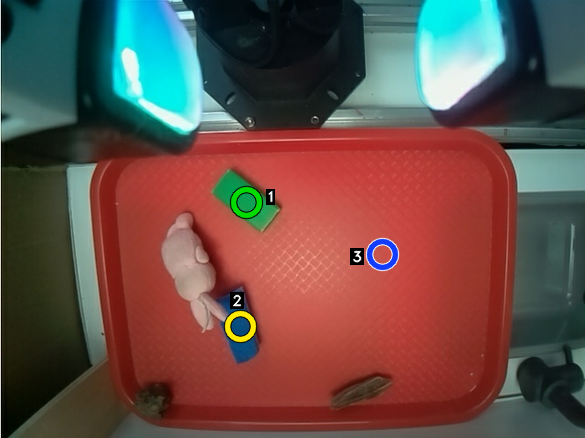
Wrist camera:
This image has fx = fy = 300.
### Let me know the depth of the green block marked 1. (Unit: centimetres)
28.6 cm

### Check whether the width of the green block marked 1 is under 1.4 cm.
no

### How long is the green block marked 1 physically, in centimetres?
6.3 cm

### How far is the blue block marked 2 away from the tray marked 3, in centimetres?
15.6 cm

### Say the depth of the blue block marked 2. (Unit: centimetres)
29.4 cm

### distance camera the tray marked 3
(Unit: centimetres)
29.5 cm

